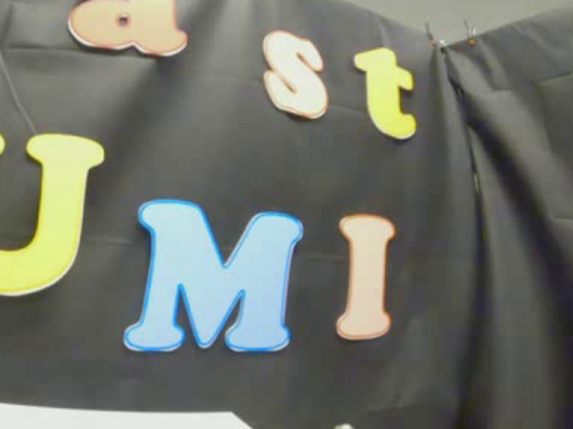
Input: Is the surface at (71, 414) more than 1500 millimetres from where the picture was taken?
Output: No
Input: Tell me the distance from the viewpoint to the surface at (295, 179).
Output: 107.6 centimetres
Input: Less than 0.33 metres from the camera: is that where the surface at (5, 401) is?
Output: No
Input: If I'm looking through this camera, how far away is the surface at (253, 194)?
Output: 100.4 centimetres
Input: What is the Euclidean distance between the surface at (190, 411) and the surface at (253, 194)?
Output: 50.8 centimetres
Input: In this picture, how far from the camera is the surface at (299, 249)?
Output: 103.9 centimetres
